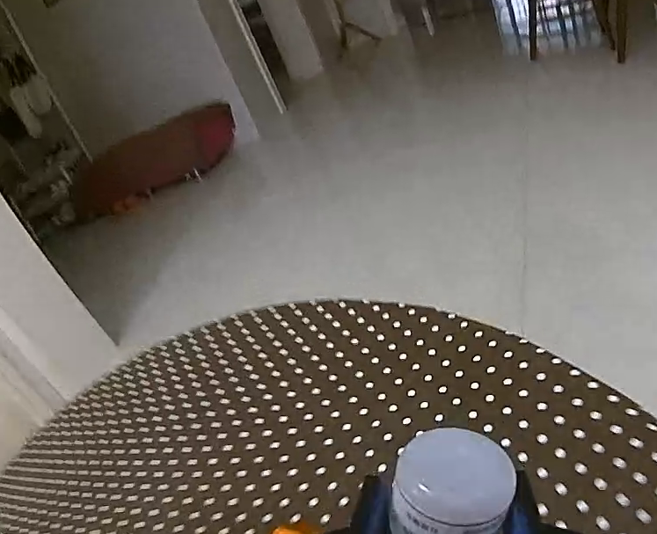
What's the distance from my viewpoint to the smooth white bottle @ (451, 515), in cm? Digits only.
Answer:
8.9
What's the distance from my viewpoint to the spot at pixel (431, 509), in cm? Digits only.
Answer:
9.1
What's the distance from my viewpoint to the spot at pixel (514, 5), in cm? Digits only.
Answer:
369.1
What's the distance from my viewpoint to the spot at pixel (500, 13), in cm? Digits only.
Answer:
376.3
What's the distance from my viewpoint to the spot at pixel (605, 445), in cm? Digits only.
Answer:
18.9
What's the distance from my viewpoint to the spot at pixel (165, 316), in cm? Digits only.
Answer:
204.5
